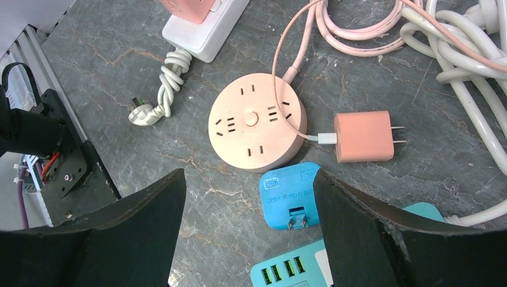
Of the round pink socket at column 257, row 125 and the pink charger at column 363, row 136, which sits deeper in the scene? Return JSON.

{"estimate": "round pink socket"}

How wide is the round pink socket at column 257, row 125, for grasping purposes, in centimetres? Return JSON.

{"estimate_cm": 9.9}

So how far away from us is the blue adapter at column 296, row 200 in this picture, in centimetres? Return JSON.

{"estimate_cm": 23.8}

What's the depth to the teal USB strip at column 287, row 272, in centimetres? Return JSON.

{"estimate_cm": 21.5}

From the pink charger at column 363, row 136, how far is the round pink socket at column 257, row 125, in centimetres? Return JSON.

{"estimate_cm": 9.7}

